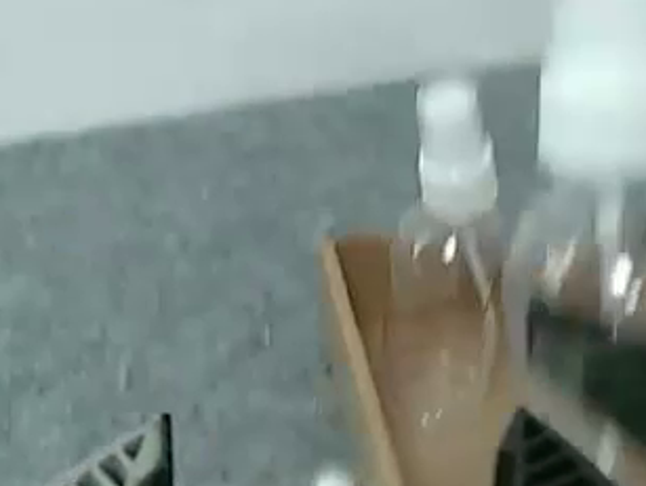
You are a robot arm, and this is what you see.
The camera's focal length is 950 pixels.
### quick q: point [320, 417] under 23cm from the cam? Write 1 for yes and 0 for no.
0

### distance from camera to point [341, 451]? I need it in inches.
13.2in or so.

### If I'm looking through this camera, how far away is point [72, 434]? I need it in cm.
34.5cm, roughly.

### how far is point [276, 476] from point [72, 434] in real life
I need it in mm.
About 79mm, straight-line.

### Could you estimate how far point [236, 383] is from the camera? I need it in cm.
36.4cm.

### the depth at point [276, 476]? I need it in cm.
It's about 33.0cm away.

